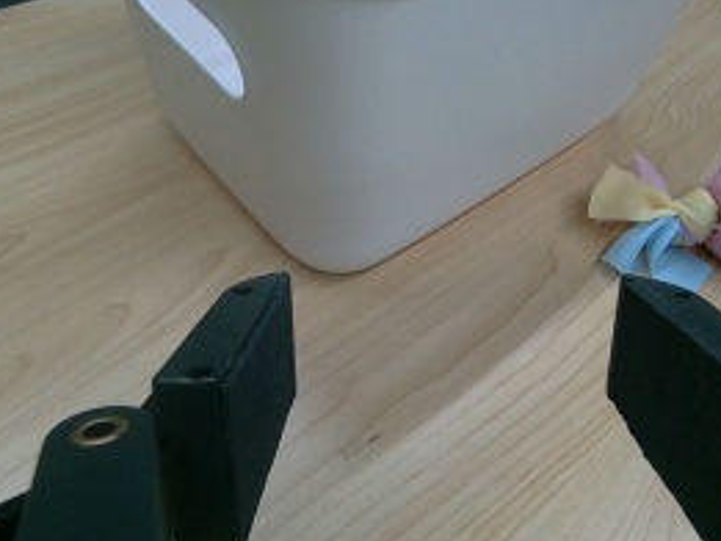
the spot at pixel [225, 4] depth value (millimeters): 188
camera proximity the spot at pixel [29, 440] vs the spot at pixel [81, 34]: spot at pixel [29, 440]
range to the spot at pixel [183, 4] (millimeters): 303
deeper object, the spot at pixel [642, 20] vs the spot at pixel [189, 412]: spot at pixel [642, 20]
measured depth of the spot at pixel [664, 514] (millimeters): 227
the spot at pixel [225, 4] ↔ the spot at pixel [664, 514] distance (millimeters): 244
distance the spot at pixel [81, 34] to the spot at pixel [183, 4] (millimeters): 108
